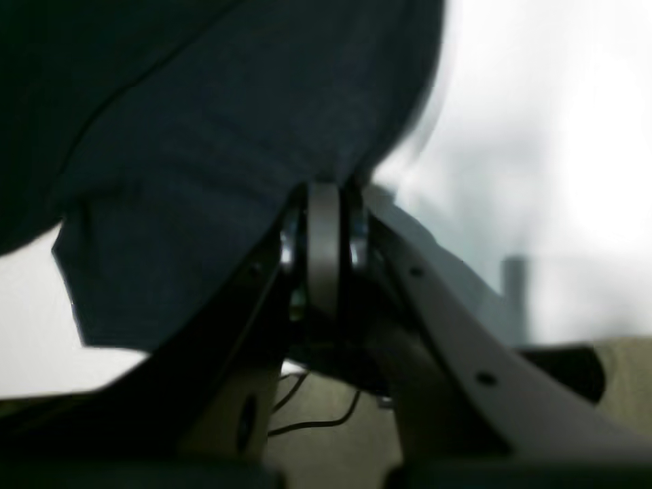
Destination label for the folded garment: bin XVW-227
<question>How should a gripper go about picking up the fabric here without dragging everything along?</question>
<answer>Pinch a fold of the cloth firmly and lift it slowly so it doesn't slip or snag.</answer>
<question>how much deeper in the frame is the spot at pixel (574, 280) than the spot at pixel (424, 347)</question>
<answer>Approximately 0.055 meters</answer>
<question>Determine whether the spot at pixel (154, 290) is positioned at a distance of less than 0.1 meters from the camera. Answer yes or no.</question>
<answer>No</answer>
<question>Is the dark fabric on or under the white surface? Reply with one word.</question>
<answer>On</answer>
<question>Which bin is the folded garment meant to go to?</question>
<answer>The folded garment is meant to go to bin XVW-227.</answer>
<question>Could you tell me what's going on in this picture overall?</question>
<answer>A dark, bluish-black piece of cloth lies across a bright white surface, with the dark jaws of a gripper reaching in over it from the bottom. Below the white surface, a brownish area with thin dark cords is visible.</answer>
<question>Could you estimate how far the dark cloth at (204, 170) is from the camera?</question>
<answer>Approximately 0.152 meters</answer>
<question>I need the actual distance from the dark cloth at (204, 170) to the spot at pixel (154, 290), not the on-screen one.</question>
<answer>Approximately 0.065 meters</answer>
